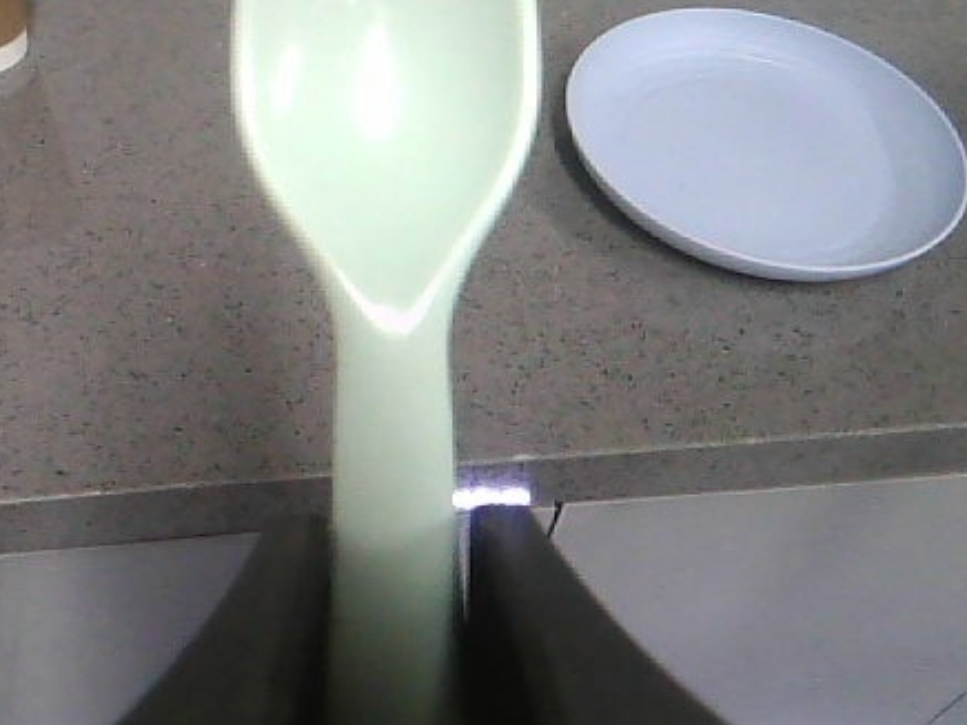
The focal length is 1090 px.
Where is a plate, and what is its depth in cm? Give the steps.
Location: (755, 138)
Endpoints: (568, 89), (965, 203)
Span in pixels = √((965 − 568)² + (203 − 89)²) = 413 px
Real span ≈ 22.4 cm
Depth = focal length × real span ÷ span in pixels = 1090 × 22.4 ÷ 413 = 59.1 cm
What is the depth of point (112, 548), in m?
0.516
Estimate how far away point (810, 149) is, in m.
0.653
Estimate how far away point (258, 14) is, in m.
0.131
